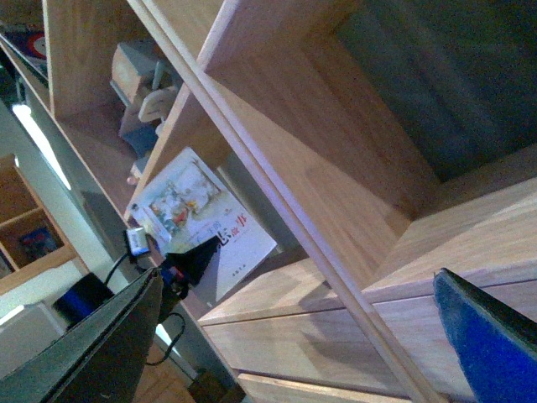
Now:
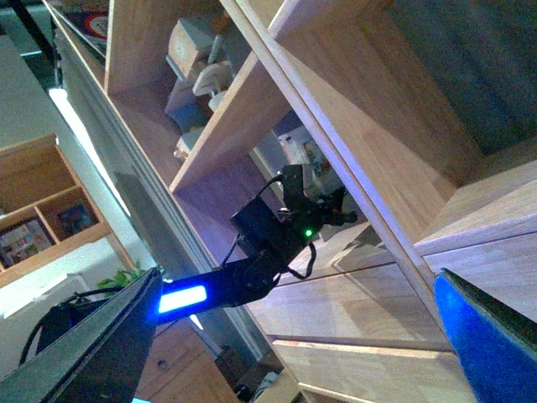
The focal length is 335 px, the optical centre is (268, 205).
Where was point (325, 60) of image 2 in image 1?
[264, 92]
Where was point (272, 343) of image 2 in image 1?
[237, 377]
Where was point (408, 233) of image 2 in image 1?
[356, 278]
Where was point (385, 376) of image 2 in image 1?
out of view
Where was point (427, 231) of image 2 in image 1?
[376, 275]
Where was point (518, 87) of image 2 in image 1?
[472, 113]
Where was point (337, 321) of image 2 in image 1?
[297, 362]
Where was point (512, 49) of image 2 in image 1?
[464, 76]
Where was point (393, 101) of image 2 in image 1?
[341, 131]
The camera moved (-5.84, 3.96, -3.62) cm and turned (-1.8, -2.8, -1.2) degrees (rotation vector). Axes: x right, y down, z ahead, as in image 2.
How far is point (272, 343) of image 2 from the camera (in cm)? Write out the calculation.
In image 1: (237, 377)
Lens distortion: small
Without the rotation = (237, 377) rotated by (1.8, 2.8, 1.2) degrees = (250, 363)
Disparity in x = 250 − 272 = -22 px
Pixels from centre = 250 − 268 = -18 px
Depth = (focal length × move right − pixels from centre × move ahead) ÷ disparity = (335 × (-5.84) − (-18) × (-3.62)) ÷ (-22) = (-1956.4 − 65.16) ÷ (-22) = -2021.56 ÷ (-22) = 91.9 cm
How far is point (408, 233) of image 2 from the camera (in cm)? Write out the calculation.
In image 1: (356, 278)
Lens distortion: small
Without the rotation = (356, 278) rotated by (1.8, 2.8, 1.2) degrees = (372, 270)
Disparity in y = 270 − 233 = 37 px
Pixels from centre = 270 − 205 = 65 px
Depth = (focal length × move down − pixels from centre × move ahead) ÷ disparity = (335 × 3.96 − 65 × (-3.62)) ÷ 37 = (1326.6 − (-235.3)) ÷ 37 = 1561.9 ÷ 37 = 42.2 cm
